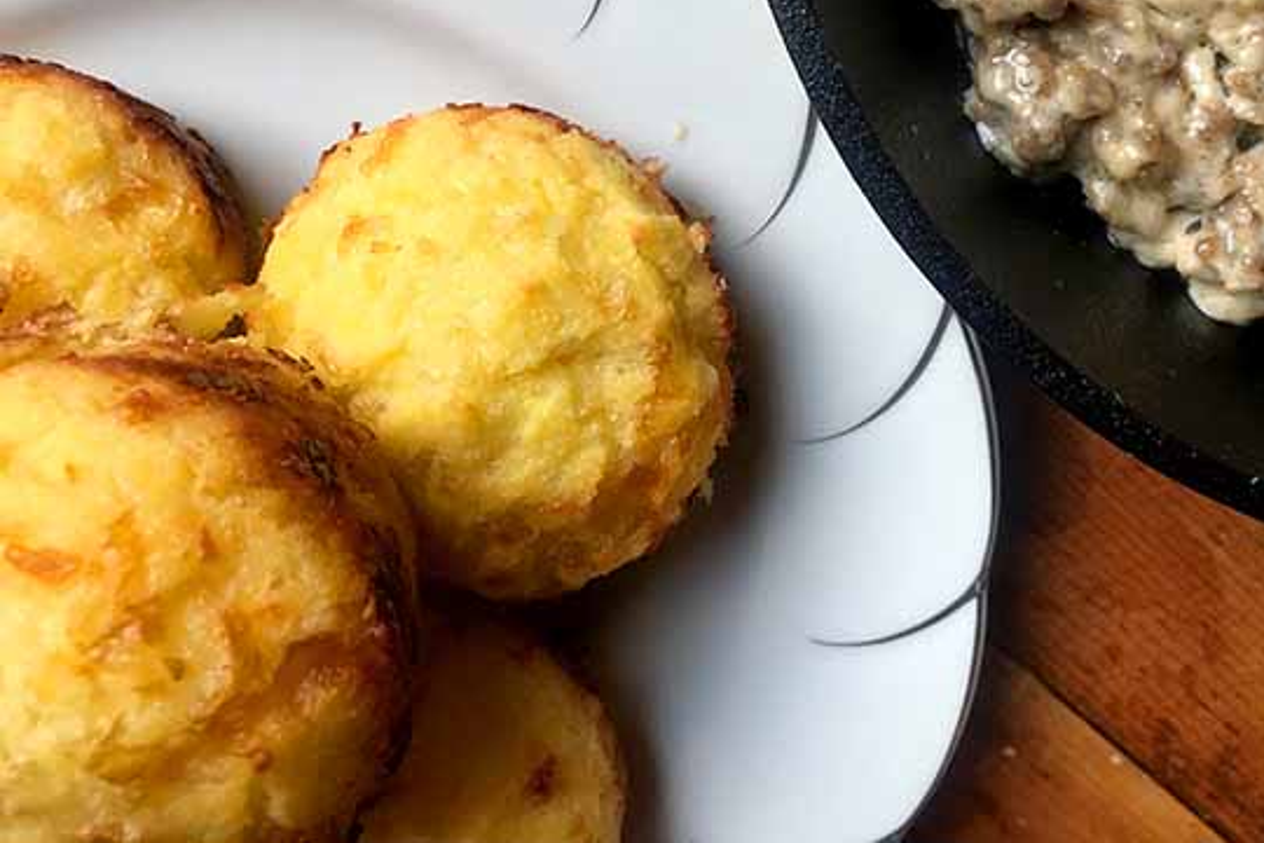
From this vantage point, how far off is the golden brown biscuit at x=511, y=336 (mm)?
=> 395 mm
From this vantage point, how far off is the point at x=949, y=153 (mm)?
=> 400 mm
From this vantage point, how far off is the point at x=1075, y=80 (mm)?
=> 391 mm
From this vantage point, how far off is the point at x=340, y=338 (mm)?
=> 398 mm
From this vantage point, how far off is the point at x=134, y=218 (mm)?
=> 418 mm
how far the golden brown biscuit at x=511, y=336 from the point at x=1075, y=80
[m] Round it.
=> 0.09 m
